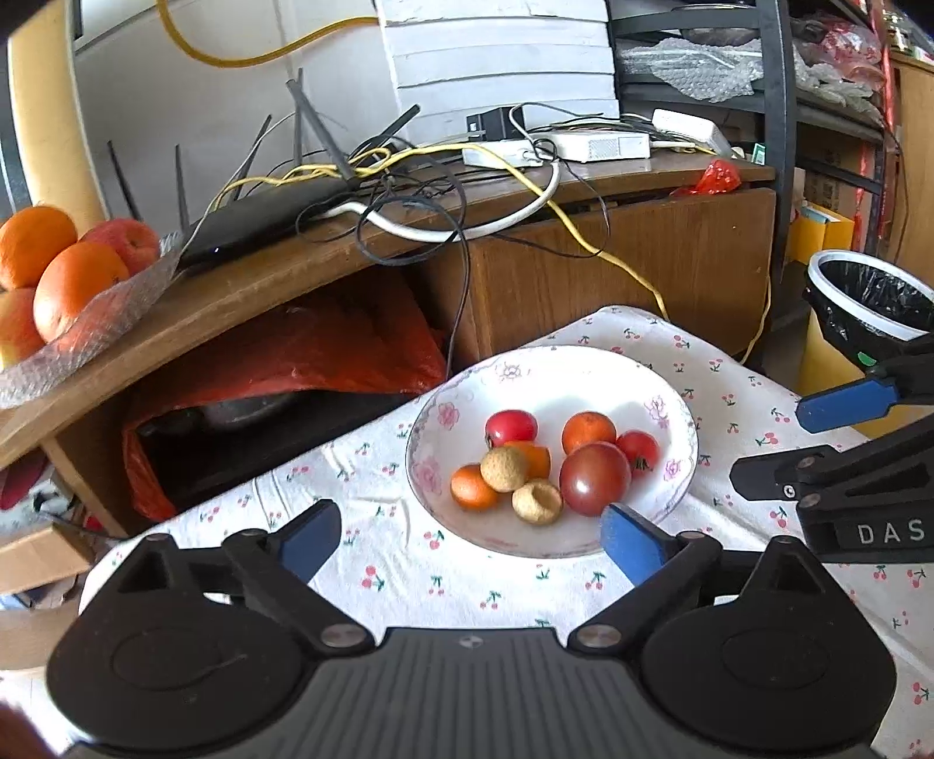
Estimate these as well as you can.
Query: how wide would u say the small round tan fruit located at (536, 501) is
I need it in cm.
Result: 2.6cm
Query: how far away is the red tomato located at (507, 425) from the floral plate located at (556, 383)
I need it in cm.
Result: 6.7cm
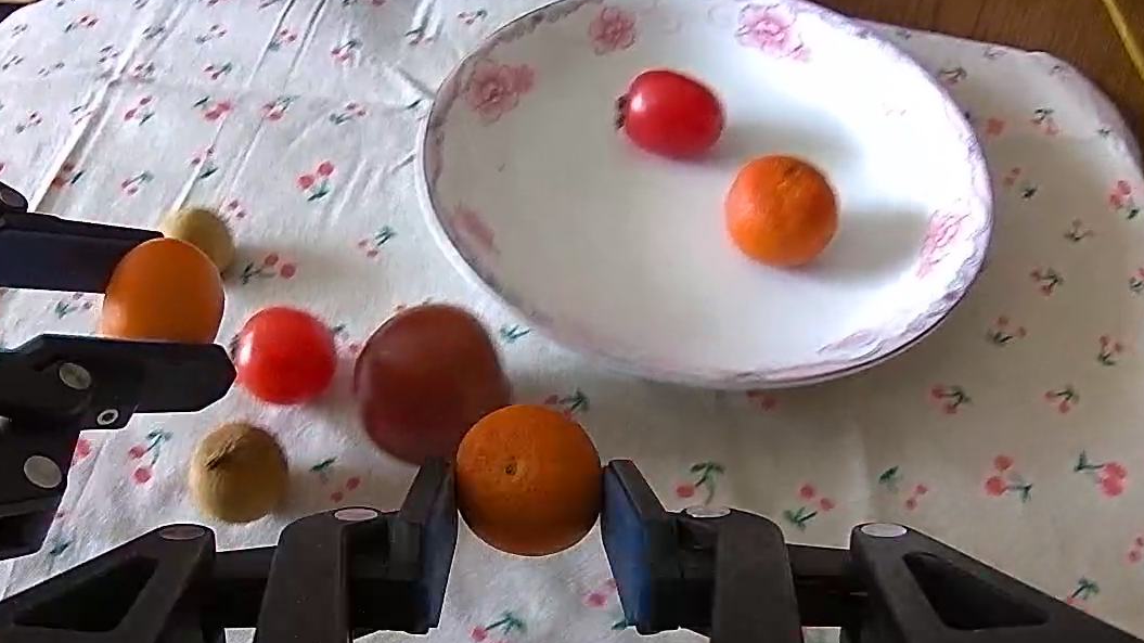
Query: how wide would u say the red tomato-like fruit located at (670, 114) is
I need it in cm.
Result: 3.4cm
Query: how far away is the red tomato-like fruit located at (670, 114) from the floral plate located at (592, 236)
I need it in cm.
Result: 4.9cm
